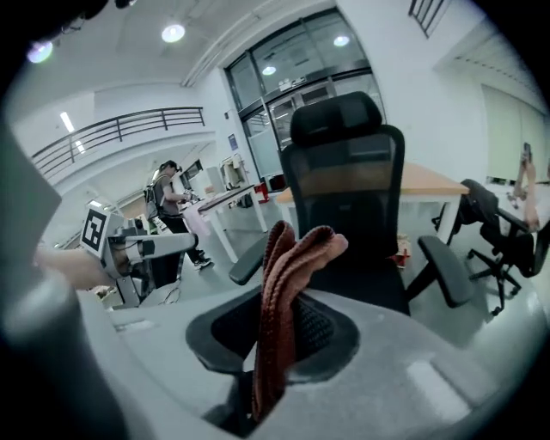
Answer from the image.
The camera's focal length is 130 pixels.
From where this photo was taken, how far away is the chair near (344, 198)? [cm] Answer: 47.8 centimeters.
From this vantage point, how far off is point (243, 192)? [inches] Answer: 61.1 inches.
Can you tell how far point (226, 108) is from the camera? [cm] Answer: 268.5 centimeters.
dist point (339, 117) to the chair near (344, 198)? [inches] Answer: 12.6 inches.
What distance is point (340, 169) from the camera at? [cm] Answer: 45.6 centimeters.
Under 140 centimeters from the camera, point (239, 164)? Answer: No.
